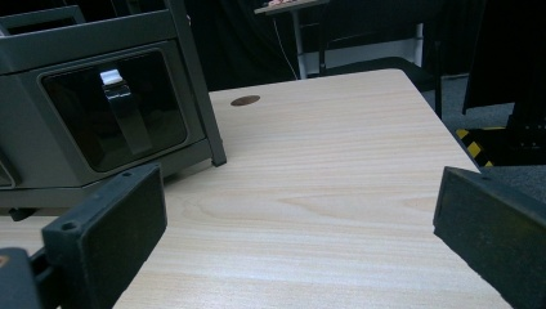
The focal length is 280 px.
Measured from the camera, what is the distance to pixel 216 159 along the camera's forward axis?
351mm

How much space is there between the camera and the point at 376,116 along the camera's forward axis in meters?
0.409

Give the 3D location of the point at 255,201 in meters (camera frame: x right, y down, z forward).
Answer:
(-0.017, 0.047, 0.280)

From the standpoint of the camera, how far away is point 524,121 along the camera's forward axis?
119.4cm

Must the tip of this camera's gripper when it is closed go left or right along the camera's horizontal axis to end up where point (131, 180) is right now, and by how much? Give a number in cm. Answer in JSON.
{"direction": "left", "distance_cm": 4.8}

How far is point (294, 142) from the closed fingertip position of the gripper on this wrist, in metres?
0.273

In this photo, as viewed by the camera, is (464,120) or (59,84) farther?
(464,120)

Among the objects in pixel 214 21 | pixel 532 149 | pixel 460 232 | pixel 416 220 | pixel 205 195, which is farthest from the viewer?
pixel 214 21

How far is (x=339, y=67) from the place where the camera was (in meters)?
1.296

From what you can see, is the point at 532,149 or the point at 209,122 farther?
the point at 532,149

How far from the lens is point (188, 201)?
302mm

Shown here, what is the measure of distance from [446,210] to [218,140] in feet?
0.945

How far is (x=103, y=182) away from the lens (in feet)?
0.941

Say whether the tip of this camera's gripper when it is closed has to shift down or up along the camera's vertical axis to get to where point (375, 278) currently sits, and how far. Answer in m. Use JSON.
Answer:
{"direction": "down", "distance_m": 0.074}

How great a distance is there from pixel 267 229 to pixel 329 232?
0.172 feet

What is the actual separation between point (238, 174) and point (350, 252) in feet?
0.555

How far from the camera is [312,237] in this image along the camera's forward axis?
0.223 metres

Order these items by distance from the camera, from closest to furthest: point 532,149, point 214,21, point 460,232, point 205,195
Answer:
point 460,232
point 205,195
point 532,149
point 214,21

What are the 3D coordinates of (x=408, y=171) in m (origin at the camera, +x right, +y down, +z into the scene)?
(0.135, 0.017, 0.277)

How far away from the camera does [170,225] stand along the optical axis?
26.8 centimetres

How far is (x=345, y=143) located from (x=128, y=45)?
26.1 cm

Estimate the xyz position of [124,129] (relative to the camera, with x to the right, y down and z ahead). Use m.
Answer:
(-0.143, -0.024, 0.269)

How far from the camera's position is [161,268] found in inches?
8.76

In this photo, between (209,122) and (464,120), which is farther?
(464,120)

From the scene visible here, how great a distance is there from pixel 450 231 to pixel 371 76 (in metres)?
0.571

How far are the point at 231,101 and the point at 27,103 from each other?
0.417 m

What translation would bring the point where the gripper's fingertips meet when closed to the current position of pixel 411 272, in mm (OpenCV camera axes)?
(81, 70, 68)
